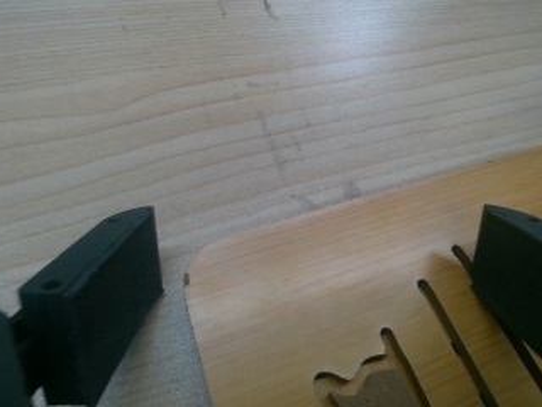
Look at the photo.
The distance between the camera and pixel <56, 151> comes out to 5 in.
A string stretched from pixel <302, 306> to pixel <56, 151> would measure 4 in.
Seen from the camera, pixel <309, 183> lies at a depth of 5 in.
From the lens, pixel <298, 190> is about 5 in away.
Between pixel <251, 197> and pixel <138, 387>, the one that comes first in depth is pixel <138, 387>.
The distance of pixel <309, 183> from pixel <138, 387> is about 3 in.
The distance from the camera to pixel <302, 306> is 3 in.
